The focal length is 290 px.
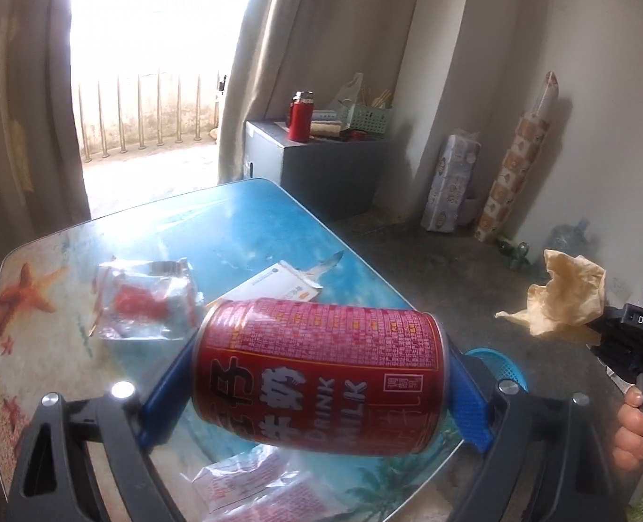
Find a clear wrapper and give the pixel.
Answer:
[146,302]

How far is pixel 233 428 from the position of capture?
0.086 metres

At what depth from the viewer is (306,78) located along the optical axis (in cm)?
109.4

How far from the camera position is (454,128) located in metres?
1.236

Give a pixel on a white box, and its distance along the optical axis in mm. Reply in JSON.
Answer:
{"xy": [280, 285], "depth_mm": 338}

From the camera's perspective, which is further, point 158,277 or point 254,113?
point 254,113

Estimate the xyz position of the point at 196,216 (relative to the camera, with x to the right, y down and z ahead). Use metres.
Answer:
(-0.216, -0.076, 0.462)

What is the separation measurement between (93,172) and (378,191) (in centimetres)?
184.1

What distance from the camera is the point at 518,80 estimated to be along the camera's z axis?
1.125 m

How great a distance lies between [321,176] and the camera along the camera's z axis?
1.136 m

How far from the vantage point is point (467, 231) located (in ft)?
5.171

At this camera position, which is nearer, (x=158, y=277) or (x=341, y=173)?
(x=158, y=277)

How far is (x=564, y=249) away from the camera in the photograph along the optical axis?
1052 mm

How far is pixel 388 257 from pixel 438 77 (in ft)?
2.843

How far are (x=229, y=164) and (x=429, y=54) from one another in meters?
1.098

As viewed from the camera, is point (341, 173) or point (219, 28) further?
point (219, 28)

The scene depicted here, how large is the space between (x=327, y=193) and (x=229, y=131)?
0.538 m

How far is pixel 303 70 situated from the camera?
1.061m

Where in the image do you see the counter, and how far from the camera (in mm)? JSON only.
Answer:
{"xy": [230, 245], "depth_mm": 423}

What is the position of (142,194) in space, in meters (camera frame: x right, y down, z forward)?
(-0.958, -0.349, 1.310)

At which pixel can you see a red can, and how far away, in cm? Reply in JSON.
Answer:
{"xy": [317, 375], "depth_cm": 8.4}
